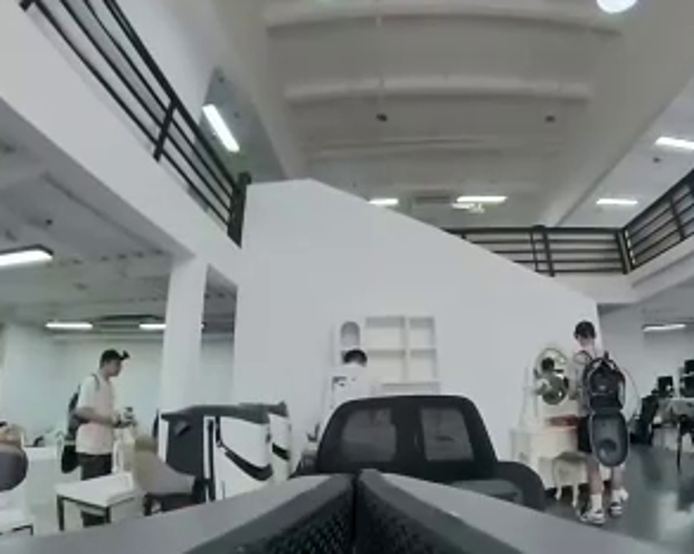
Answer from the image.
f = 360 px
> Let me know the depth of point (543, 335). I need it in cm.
379.8 centimetres
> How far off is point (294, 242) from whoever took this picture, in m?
4.409 metres
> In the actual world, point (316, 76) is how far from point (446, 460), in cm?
709.1 centimetres
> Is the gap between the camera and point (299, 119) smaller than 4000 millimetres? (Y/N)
N
